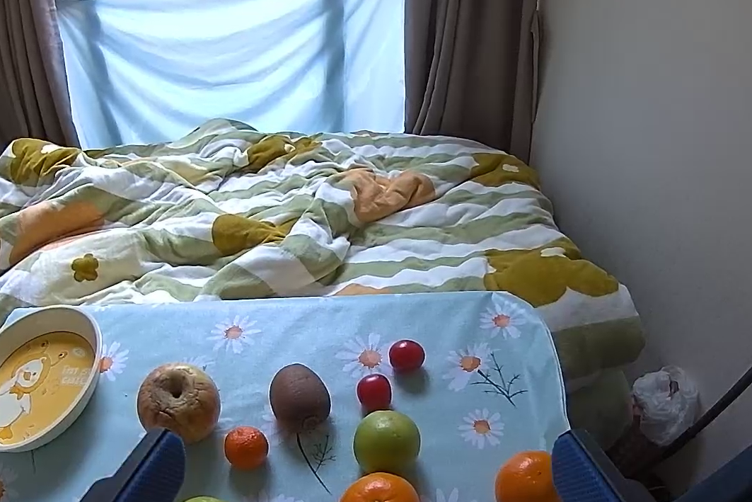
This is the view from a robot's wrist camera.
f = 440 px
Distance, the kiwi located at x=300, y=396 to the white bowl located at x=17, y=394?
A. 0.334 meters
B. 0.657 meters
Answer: A
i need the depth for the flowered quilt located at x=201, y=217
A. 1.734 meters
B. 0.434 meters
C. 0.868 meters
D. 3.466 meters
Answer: C
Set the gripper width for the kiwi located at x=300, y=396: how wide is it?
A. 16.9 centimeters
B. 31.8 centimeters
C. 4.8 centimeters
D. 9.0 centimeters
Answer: C
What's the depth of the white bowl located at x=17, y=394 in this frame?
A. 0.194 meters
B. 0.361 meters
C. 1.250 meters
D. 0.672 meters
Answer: B
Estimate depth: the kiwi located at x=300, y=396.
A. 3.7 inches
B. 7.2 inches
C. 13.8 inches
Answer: C
